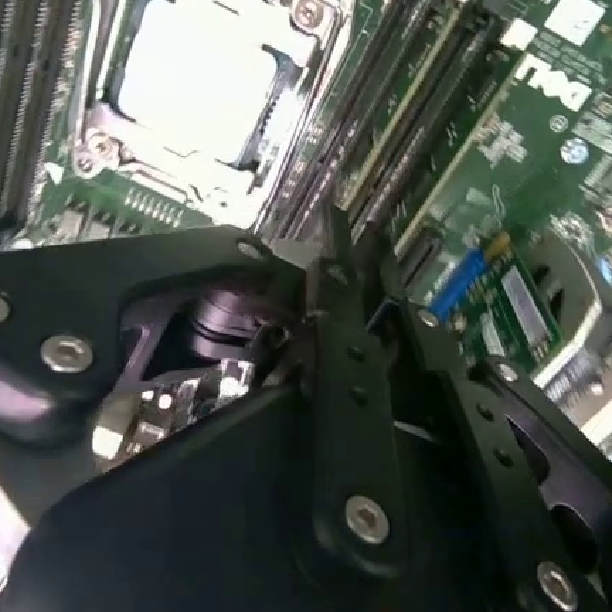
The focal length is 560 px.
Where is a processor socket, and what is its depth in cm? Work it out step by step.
Pixel: (216, 51)
Edges: (85, 61), (320, 98)
Span in the image = √((320 − 85)² + (98 − 61)²) = 238 px
Actual span ≈ 7.7 cm
Distance from the camera = focal length × actual span ÷ span in the image = 560 × 7.7 ÷ 238 = 18.1 cm
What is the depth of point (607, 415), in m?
0.224
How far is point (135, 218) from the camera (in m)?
0.212
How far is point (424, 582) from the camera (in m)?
0.065
